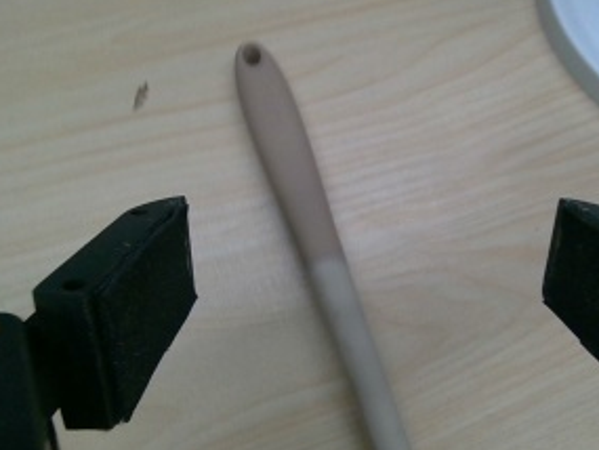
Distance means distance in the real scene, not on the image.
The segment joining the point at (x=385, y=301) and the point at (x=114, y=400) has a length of 12.1 centimeters.
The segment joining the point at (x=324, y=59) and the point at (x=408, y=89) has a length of 4.4 centimeters.
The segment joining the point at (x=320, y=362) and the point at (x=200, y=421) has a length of 4.7 centimeters.
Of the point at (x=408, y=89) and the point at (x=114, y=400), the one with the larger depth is the point at (x=408, y=89).
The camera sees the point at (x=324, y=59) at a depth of 22.6 centimeters.
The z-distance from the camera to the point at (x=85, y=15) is 24.3 centimeters.
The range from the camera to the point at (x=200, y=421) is 16.6 centimeters.
